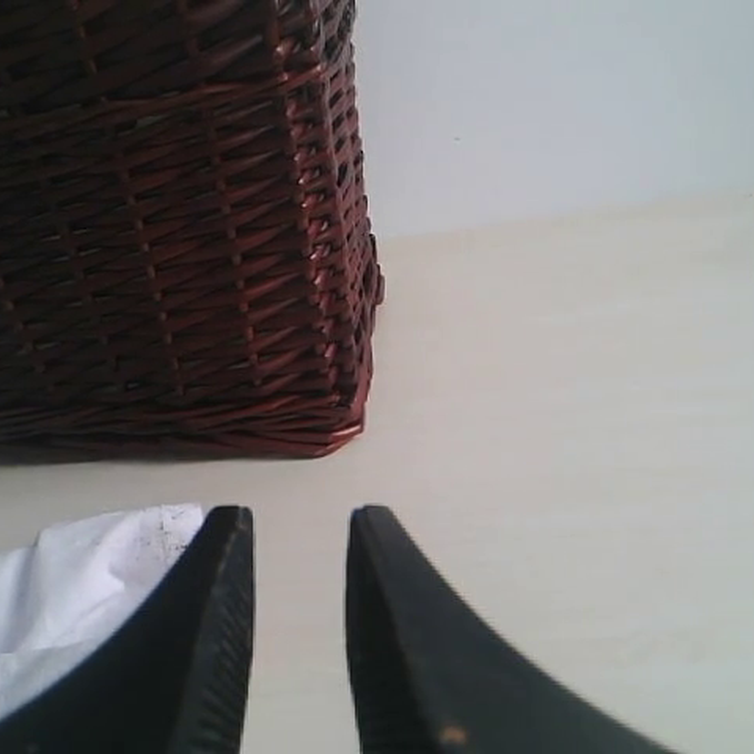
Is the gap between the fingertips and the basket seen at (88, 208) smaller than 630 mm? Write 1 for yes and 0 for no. 1
